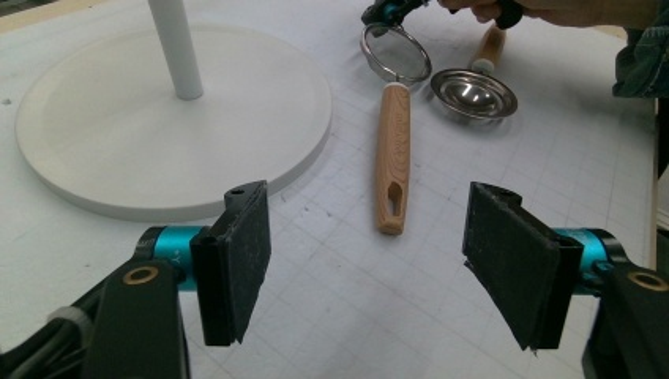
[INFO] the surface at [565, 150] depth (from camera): 27.4 cm.
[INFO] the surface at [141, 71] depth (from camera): 26.0 cm.
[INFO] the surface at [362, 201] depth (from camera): 21.8 cm.
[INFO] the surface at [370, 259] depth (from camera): 19.2 cm.
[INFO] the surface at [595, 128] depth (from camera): 29.8 cm.
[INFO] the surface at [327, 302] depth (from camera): 17.4 cm.
